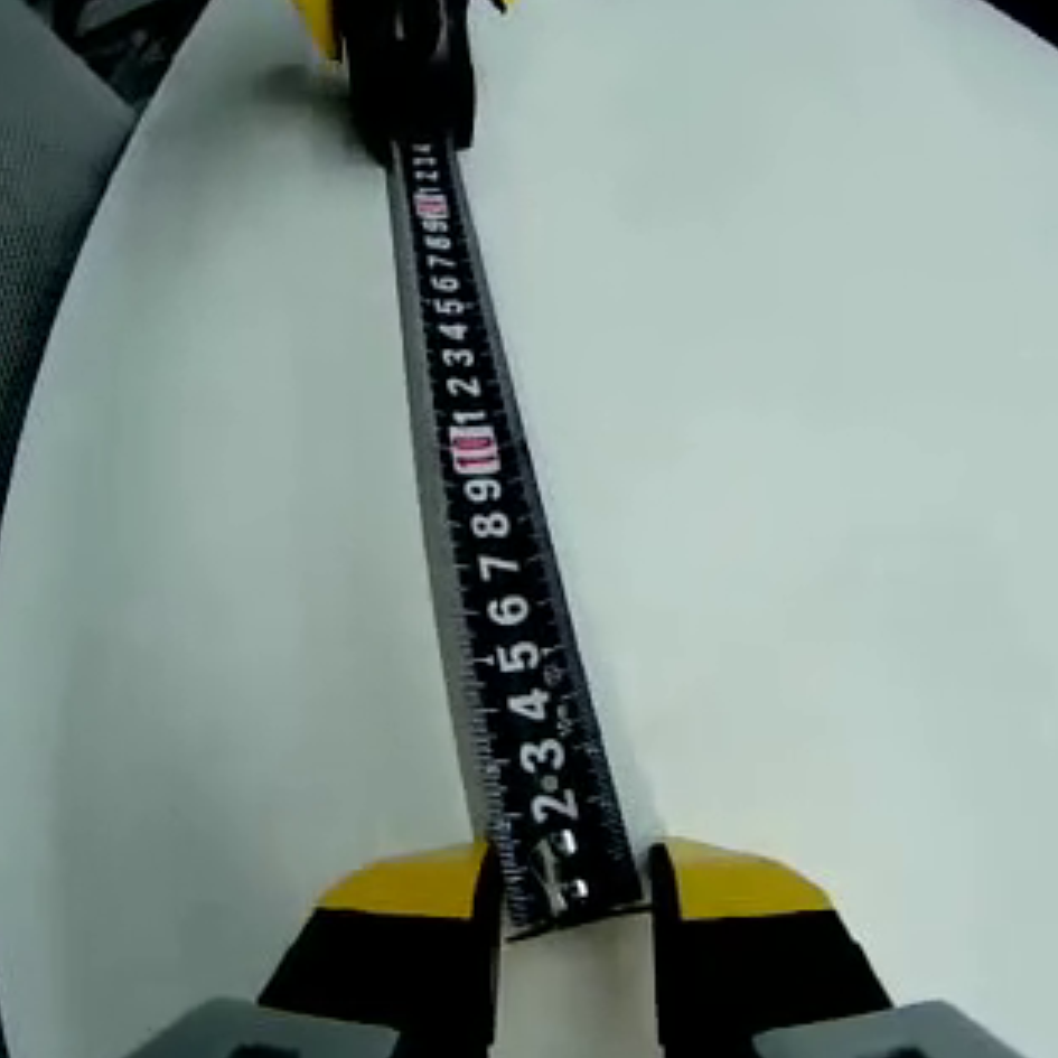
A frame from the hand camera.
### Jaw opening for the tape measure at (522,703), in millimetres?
~26 millimetres

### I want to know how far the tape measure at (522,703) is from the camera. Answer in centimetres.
~13.5 centimetres

